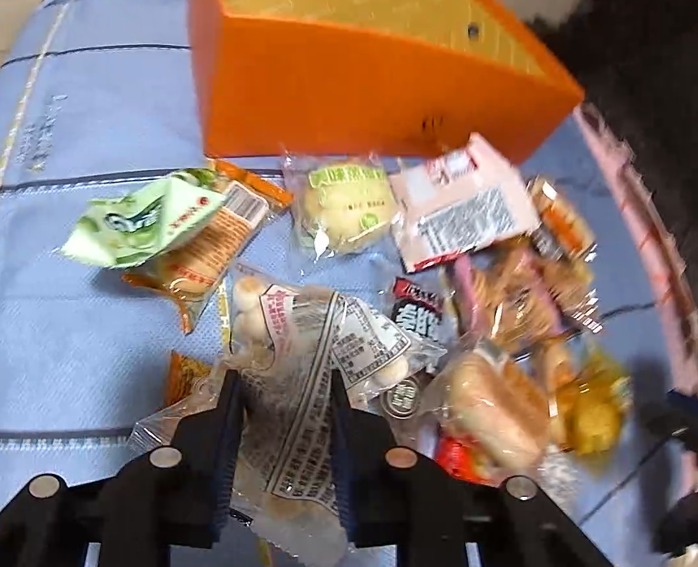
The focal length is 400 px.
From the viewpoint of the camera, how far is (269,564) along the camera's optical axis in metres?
0.169

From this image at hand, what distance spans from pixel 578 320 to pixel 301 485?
27.9 cm

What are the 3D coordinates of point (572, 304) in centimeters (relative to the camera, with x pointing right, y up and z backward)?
(18.8, -1.7, -29.4)

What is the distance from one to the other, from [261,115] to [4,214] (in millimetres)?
184

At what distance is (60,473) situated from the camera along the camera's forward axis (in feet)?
0.479

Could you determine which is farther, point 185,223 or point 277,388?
point 185,223

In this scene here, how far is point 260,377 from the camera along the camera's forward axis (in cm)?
12.2

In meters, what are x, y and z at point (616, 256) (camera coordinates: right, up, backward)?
(0.337, 0.032, -0.415)

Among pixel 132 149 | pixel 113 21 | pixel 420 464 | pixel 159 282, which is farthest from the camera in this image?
pixel 113 21

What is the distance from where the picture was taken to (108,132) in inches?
9.31

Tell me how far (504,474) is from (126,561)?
0.200 m

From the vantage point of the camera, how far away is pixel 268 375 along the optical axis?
121 mm

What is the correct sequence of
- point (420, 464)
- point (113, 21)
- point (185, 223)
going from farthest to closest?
point (113, 21)
point (185, 223)
point (420, 464)

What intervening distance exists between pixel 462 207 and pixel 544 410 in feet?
0.479

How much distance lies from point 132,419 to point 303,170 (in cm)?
20.3

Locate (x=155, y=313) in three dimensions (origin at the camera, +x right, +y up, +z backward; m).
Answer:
(-0.106, -0.017, -0.202)

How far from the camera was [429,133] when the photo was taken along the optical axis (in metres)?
0.306

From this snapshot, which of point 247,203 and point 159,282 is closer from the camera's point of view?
point 159,282

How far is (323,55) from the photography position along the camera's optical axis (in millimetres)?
204

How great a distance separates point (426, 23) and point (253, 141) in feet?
1.084

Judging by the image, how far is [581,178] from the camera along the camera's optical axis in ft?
1.511

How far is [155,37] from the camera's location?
293 mm

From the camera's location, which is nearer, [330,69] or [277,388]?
[277,388]
